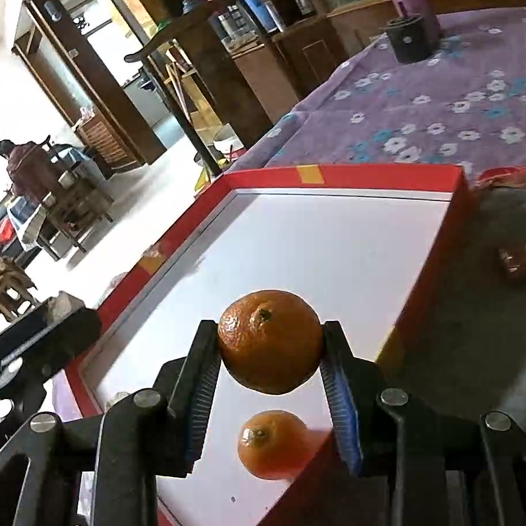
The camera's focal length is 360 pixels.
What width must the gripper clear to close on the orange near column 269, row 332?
3.1 cm.
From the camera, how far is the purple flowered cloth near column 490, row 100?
28.5 cm.
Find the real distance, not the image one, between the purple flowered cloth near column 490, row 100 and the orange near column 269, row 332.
33.2 cm.
